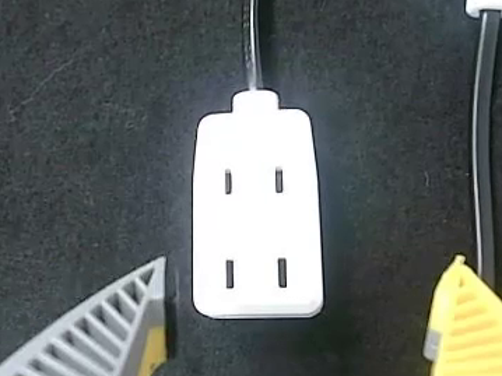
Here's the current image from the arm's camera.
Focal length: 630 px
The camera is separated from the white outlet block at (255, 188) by 14.6 centimetres.
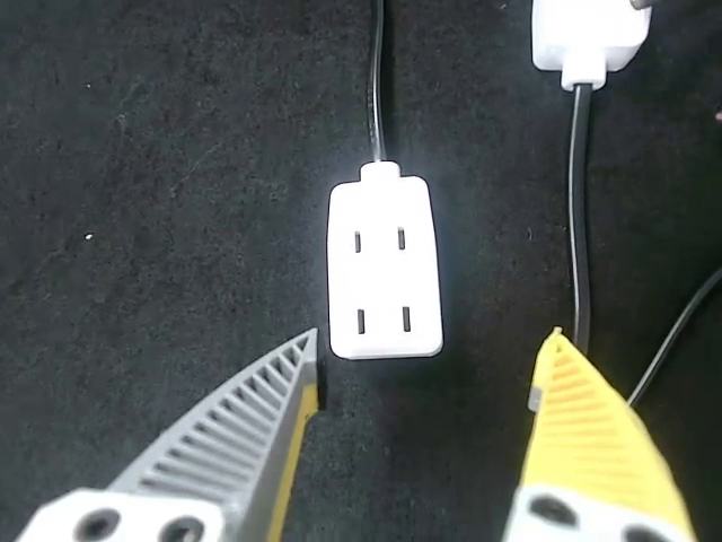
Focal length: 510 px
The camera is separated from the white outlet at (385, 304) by 13.3 centimetres.
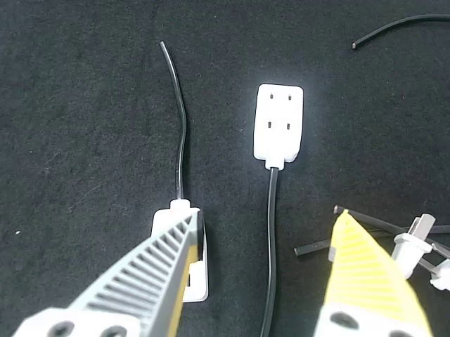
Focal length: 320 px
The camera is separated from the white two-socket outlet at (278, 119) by 20.0 centimetres.
